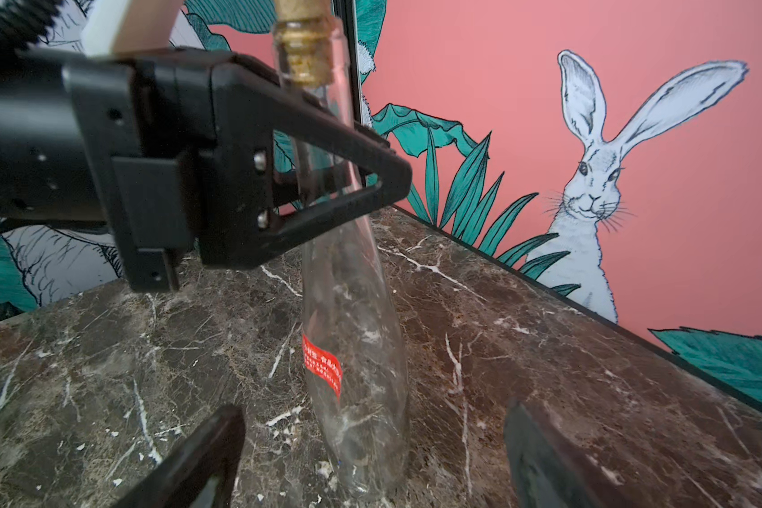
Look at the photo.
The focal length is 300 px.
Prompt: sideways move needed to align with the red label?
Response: 1.1 inches to the left

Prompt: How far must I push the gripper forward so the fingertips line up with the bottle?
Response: about 2.6 inches

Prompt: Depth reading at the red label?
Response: about 6.9 inches

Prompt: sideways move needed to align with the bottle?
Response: 0.3 inches to the left

